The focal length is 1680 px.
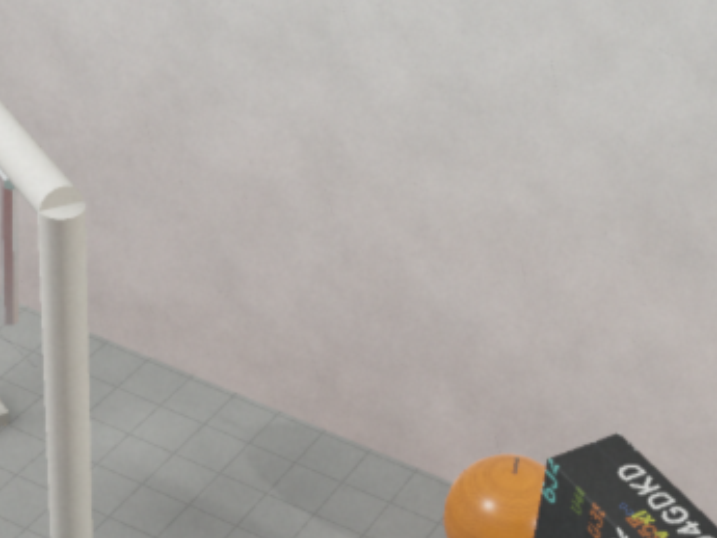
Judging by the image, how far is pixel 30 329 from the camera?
104.4 cm

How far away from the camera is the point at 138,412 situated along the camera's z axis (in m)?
0.99

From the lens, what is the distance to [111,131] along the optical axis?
1.21 meters

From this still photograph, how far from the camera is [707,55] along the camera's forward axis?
0.95 metres

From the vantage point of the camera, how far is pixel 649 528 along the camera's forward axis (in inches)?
27.06

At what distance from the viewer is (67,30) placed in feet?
3.88

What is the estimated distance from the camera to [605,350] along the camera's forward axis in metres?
1.08

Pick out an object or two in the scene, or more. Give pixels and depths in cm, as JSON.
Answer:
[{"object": "hex key", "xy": [7, 241], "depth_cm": 61.3}]

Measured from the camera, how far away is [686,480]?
1.10 metres

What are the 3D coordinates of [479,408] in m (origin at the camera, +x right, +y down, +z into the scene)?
(0.084, 0.097, 1.162)
